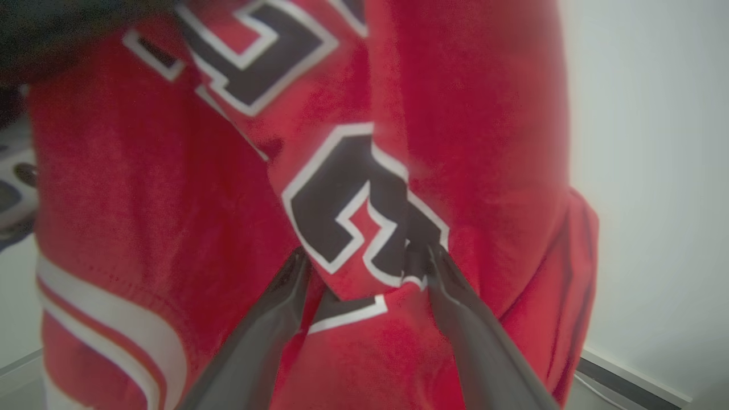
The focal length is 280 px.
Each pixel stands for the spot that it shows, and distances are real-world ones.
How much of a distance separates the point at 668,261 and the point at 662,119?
225 millimetres

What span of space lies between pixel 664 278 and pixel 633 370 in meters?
0.218

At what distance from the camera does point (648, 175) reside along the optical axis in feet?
1.342

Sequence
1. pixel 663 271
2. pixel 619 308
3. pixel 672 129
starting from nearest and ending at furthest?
pixel 672 129 < pixel 663 271 < pixel 619 308

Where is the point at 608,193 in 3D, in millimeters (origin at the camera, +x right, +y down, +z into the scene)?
(404, -56, 451)

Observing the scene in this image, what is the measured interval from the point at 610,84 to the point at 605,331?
17.73 inches

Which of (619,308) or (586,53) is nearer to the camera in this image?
(586,53)

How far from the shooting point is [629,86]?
1.267ft

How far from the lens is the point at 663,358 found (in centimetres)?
48.0

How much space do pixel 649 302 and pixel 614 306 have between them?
53 mm

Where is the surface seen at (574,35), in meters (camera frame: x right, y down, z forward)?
(0.316, -0.289, 0.405)

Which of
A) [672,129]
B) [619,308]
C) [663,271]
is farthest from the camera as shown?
[619,308]

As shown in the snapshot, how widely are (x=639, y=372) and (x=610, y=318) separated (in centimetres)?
12.7

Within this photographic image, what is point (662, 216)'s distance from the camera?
0.414 meters

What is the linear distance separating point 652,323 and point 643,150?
1.012 ft

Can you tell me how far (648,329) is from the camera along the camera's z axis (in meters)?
0.480

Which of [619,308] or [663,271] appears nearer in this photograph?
[663,271]

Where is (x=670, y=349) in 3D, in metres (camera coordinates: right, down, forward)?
(0.548, 0.219, 0.468)

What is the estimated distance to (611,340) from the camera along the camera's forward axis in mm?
532

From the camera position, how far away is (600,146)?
17.14 inches

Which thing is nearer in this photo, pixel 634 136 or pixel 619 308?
pixel 634 136

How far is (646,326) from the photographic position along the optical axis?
0.482 m

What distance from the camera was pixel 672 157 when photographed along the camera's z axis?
0.383m
